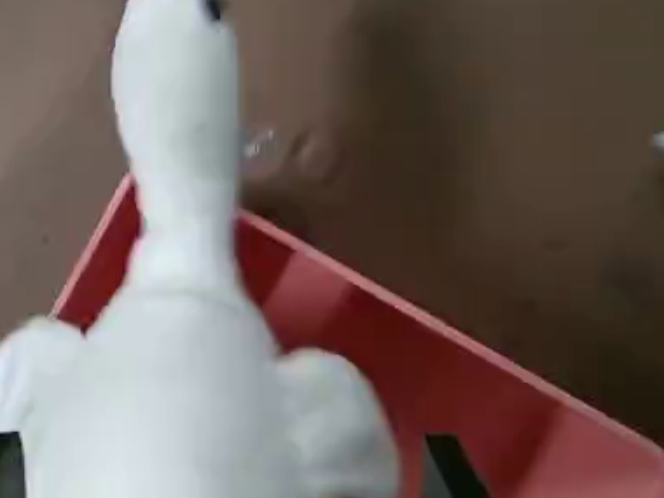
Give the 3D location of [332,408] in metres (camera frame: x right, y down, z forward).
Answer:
(0.000, 0.050, 0.218)

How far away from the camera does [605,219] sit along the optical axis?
36.2 centimetres

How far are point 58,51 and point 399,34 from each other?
0.185 m

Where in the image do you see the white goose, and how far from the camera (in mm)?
[166, 394], 197 mm

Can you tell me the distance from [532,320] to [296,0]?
0.209m

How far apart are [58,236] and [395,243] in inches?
7.24

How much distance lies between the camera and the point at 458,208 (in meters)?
0.362

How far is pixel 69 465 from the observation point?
0.192 metres

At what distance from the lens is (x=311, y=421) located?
0.700ft

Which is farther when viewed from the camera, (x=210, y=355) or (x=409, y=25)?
(x=409, y=25)

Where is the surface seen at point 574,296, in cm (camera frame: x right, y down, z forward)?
(12.4, 2.4, 36.6)

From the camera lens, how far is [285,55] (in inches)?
13.92

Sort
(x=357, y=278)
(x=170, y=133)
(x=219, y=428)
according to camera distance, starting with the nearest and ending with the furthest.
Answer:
(x=219, y=428) → (x=170, y=133) → (x=357, y=278)

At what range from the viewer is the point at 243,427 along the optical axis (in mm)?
201

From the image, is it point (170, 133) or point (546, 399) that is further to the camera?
point (546, 399)

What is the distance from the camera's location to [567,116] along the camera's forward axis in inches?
14.08

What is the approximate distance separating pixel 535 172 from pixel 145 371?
23.9cm

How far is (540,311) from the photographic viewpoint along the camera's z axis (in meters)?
0.367
